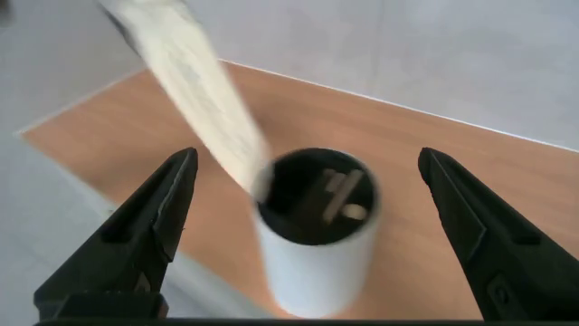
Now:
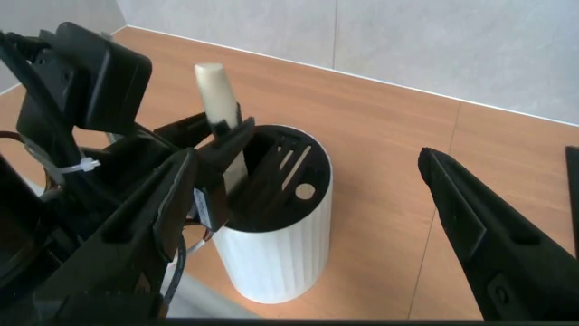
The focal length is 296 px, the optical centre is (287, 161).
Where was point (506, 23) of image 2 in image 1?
[547, 59]
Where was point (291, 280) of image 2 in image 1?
[330, 297]
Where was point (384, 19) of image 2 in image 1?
[423, 51]
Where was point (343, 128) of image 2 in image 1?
[378, 153]
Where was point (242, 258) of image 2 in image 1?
[288, 271]
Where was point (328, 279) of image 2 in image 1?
[363, 301]
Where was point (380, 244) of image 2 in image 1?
[415, 269]
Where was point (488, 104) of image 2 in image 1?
[527, 137]
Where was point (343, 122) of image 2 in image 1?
[378, 148]
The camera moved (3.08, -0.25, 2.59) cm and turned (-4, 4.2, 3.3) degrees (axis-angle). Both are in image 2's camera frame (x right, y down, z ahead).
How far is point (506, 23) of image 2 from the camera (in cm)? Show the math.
In image 1: (547, 59)
Lens distortion: small
Corrected for the turn = (547, 59) rotated by (4, -4.2, -3.3) degrees = (511, 28)
Disparity in x = 511 − 506 = 5 px, too small to triangulate
Estimated depth ≈ 55.5 cm
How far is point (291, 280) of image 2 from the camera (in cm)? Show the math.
In image 1: (330, 297)
Lens distortion: small
Corrected for the turn = (330, 297) rotated by (4, -4.2, -3.3) degrees = (314, 270)
Disparity in x = 314 − 291 = 23 px
Pixels from centre = 314 − 287 = 27 px
Depth = (focal length × move right − pixels from centre × move ahead) ÷ disparity = (296 × 3.08 − 27 × 2.59) ÷ 23 = (911.68 − 69.93) ÷ 23 = 841.75 ÷ 23 = 36.6 cm
